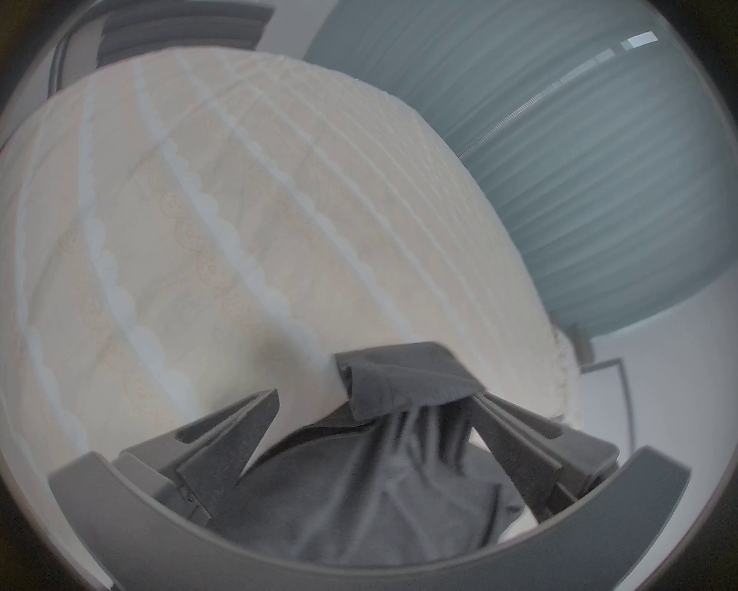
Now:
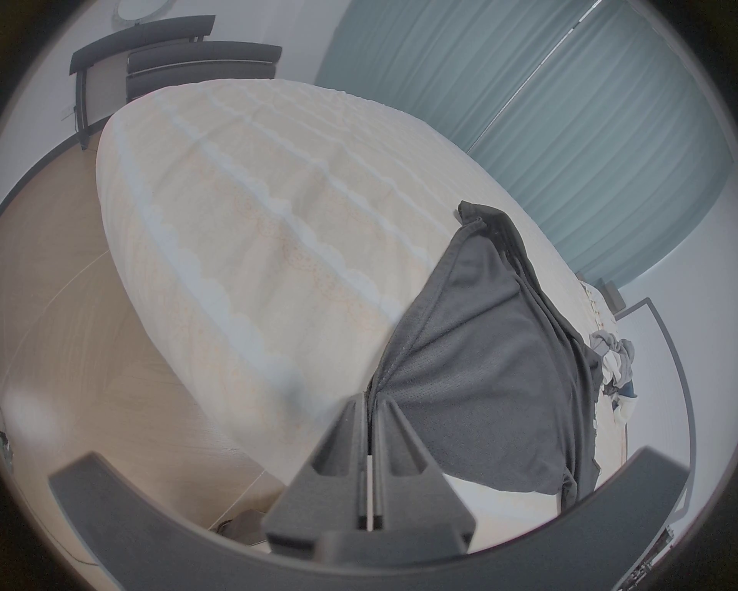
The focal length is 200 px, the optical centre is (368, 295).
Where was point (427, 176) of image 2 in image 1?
[291, 223]
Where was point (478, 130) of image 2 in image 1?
[480, 133]
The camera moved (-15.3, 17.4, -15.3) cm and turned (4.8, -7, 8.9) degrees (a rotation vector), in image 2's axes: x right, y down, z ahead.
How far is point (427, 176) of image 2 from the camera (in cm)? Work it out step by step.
Same point in image 1: (291, 223)
Lens distortion: too large to triangulate
Depth by eye ≈ 31.2 cm
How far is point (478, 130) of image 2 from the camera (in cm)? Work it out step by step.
Same point in image 1: (480, 133)
Lens distortion: too large to triangulate
Depth by eye ≈ 104.5 cm
